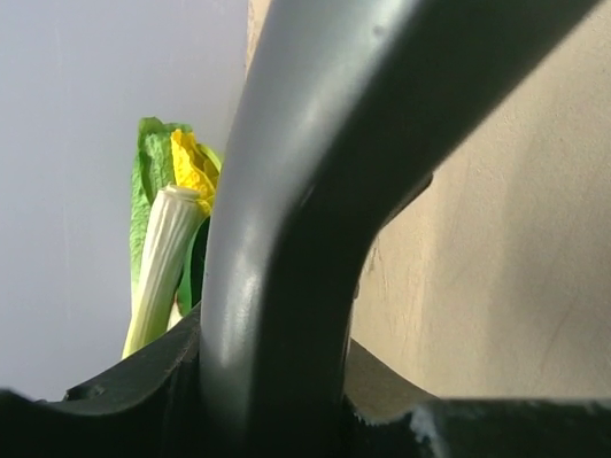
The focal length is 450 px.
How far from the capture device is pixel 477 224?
0.22m

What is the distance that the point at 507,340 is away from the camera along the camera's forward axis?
0.20 metres

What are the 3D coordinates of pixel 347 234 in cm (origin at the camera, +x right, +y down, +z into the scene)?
(0.6, 0.1, 6.7)

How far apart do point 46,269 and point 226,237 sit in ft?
1.92

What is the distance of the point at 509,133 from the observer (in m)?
0.20

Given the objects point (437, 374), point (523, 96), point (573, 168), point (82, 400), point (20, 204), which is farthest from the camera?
point (20, 204)

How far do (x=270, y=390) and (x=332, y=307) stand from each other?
17 millimetres

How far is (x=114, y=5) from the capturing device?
1.759 ft

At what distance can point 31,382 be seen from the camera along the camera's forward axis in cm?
57.9

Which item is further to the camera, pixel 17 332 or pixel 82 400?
pixel 17 332

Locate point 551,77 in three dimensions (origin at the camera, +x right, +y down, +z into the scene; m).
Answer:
(0.097, -0.060, 0.178)

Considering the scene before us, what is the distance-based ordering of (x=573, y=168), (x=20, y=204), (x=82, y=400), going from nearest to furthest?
(x=82, y=400) < (x=573, y=168) < (x=20, y=204)

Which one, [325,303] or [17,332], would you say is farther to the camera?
[17,332]

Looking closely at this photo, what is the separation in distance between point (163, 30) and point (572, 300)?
559 mm

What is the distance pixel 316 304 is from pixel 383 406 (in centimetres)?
1.8

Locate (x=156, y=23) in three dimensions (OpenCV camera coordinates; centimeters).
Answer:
(-18.8, -26.0, 55.9)

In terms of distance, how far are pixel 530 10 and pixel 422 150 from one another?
2.0 cm

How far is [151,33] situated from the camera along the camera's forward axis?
1.832 feet

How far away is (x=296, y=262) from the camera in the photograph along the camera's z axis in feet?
0.22

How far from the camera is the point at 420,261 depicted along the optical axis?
0.847ft

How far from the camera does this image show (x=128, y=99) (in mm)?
562

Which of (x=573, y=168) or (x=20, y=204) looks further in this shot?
(x=20, y=204)

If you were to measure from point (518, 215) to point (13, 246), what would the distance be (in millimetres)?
571
